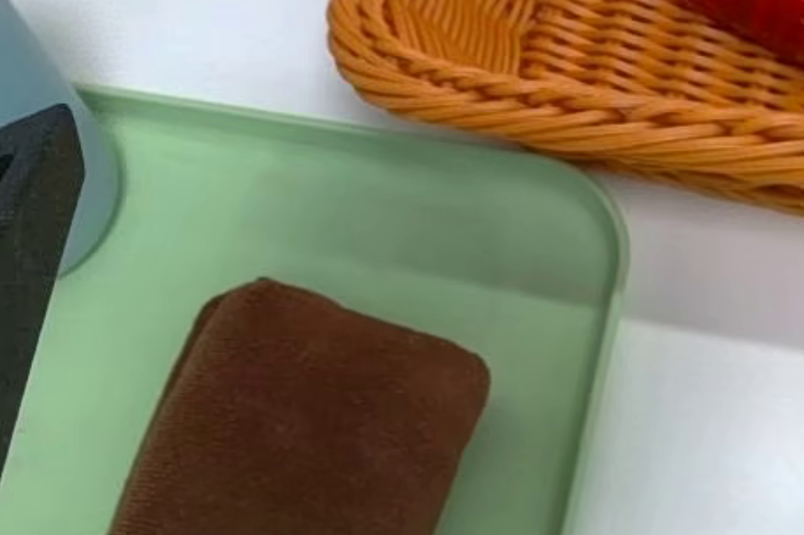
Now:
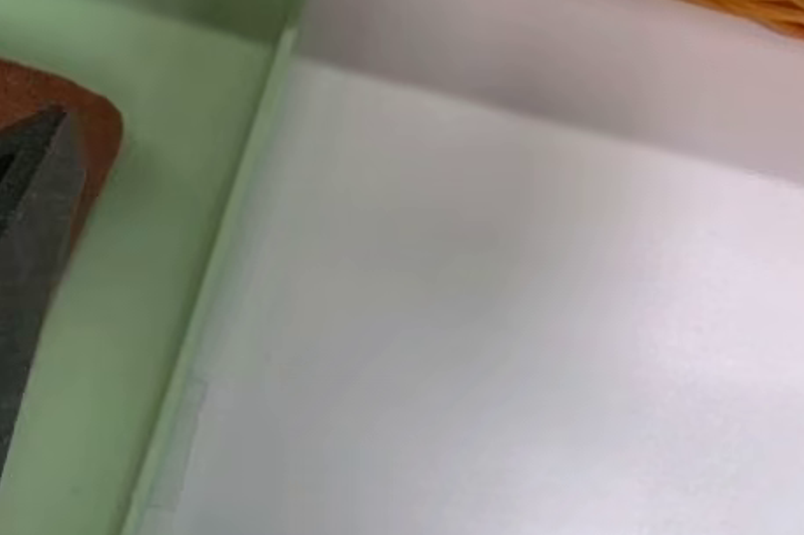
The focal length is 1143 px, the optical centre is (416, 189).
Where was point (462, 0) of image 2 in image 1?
[758, 259]
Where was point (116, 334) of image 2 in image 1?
out of view
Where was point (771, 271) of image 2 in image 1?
out of view
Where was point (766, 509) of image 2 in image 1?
out of view
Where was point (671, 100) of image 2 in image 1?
out of view
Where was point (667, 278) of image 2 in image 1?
out of view
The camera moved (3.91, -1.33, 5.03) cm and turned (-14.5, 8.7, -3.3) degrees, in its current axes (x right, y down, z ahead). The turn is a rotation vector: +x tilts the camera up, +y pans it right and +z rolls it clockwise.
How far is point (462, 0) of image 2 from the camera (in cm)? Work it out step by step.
Match in image 1: (758, 259)
Lens distortion: small
With the camera's turn undone = (758, 259) rotated by (14.5, -8.7, 3.3) degrees = (582, -17)
Disparity in x = 582 - 462 = 120 px
Pixels from centre = 582 - 416 = 166 px
Depth = (focal length * move right - pixels from centre * move ahead) / disparity = (1143 * 3.91 - 166 * 5.03) / 120 = (4469.13 - 834.98) / 120 = 3634.15 / 120 = 30.3 cm
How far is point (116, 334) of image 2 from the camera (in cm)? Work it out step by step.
Match in image 1: out of view, so can't triangulate
Depth ~ 27.3 cm
